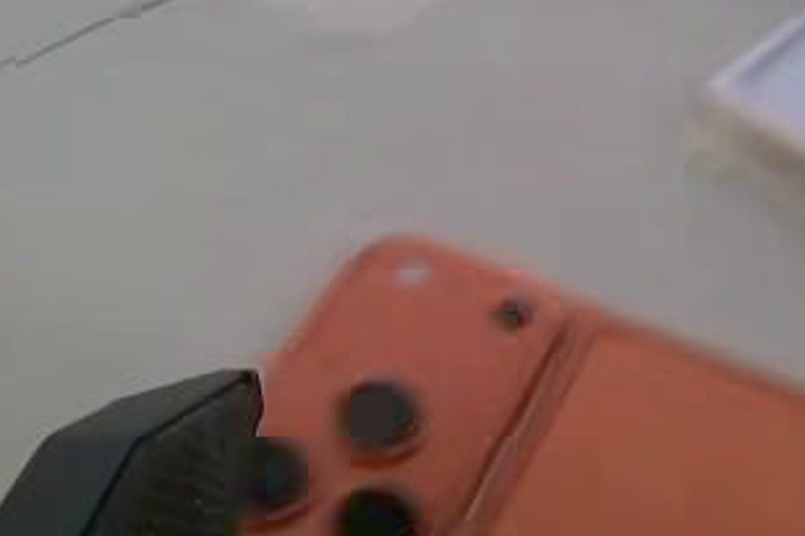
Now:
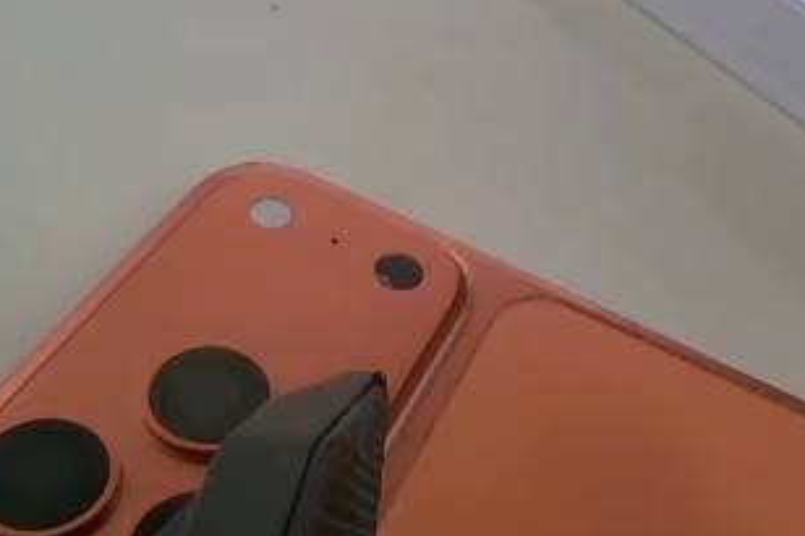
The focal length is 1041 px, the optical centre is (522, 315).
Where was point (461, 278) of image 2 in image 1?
[562, 321]
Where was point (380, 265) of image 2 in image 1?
[496, 312]
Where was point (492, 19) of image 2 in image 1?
[586, 97]
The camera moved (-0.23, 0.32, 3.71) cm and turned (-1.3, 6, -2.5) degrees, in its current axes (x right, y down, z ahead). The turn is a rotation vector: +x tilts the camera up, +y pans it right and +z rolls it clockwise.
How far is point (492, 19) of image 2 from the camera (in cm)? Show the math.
Match in image 1: (586, 97)
Lens distortion: small
With the camera's turn undone = (586, 97) rotated by (1.3, -6, 2.5) degrees = (487, 73)
Disparity in y = 73 - 19 = 54 px
Pixels from centre = 73 - 315 = -242 px
Depth = (focal length * move down - pixels from centre * move ahead) / disparity = (1041 * 0.32 - (-242) * 3.71) / 54 = (333.12 - (-897.82)) / 54 = 1230.94 / 54 = 22.8 cm
